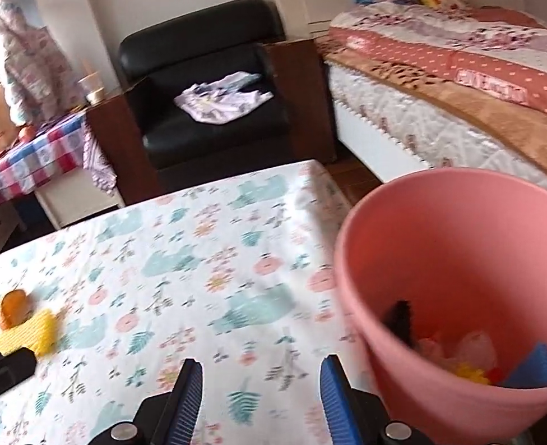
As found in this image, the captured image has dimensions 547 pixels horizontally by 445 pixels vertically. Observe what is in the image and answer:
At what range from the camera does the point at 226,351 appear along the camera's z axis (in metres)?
0.22

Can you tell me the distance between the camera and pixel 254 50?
1568 mm

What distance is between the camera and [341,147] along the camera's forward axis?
4.732 ft

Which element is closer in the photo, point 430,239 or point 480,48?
point 430,239

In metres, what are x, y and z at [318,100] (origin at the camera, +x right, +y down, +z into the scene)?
(0.176, -0.479, 1.288)

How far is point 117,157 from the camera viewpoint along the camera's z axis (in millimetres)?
1266

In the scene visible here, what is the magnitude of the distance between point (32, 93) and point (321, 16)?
4.879 ft

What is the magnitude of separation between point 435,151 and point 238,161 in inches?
32.25

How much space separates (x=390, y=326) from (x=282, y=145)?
3.643ft

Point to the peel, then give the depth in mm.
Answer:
(13, 307), 305 mm

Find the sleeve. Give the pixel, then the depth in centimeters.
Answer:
(30,333), 26.3 centimeters

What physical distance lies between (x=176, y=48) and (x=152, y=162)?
0.70m

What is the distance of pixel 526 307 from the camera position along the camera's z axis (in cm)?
27.4

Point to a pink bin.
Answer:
[477, 295]

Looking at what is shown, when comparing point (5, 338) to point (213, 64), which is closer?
point (5, 338)

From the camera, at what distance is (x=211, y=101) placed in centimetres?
127.7

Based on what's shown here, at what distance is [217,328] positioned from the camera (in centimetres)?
24.2

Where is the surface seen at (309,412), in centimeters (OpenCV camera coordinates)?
(2.1, 10.5, 17.3)

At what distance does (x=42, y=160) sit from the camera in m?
1.22

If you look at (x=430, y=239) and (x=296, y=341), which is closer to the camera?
(x=296, y=341)
